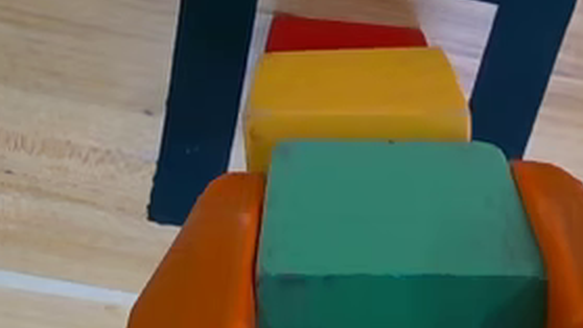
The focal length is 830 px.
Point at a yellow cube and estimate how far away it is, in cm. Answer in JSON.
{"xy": [350, 92], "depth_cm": 15.2}
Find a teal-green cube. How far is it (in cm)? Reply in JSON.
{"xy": [402, 280], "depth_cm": 11.2}
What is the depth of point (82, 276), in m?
0.251
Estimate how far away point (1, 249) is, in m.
0.247
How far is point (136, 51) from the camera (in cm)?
22.1
